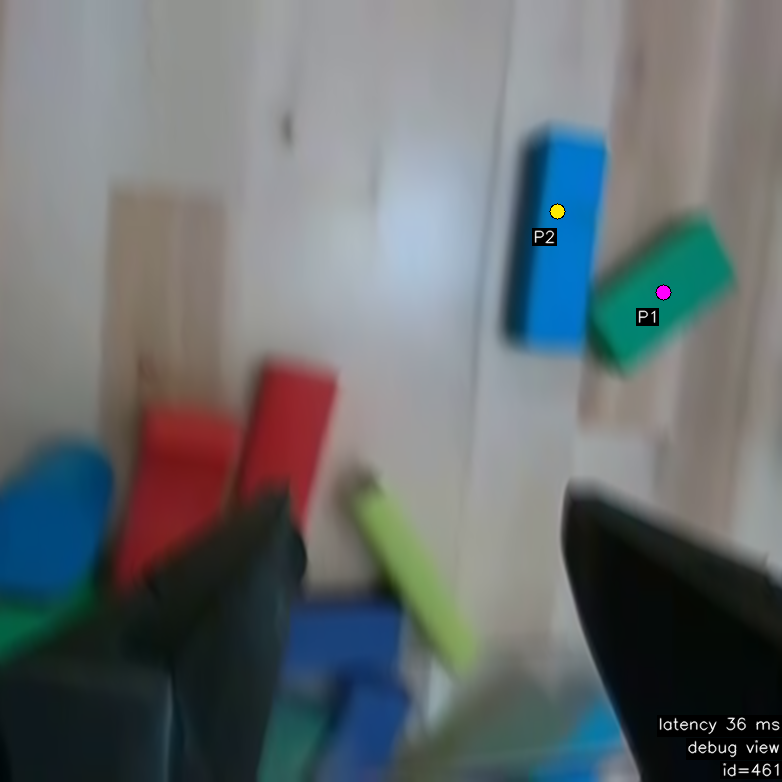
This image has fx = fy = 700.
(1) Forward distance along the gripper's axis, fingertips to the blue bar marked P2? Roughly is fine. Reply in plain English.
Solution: The forward distance from the fingertips along the tool axis to the blue bar marked P2 is 16 centimeters.
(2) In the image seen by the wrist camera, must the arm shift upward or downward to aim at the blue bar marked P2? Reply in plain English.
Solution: Pointing the TCP at the blue bar marked P2 means moving it in the image up.
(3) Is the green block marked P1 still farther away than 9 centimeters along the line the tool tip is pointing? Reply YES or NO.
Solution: YES.
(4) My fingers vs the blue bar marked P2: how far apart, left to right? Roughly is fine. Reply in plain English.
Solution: The left/right gap between the gripper fingers and the blue bar marked P2 measures 5 centimeters to the right.
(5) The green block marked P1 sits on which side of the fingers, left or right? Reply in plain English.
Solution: Relative to the end effector, the green block marked P1 falls on the right.
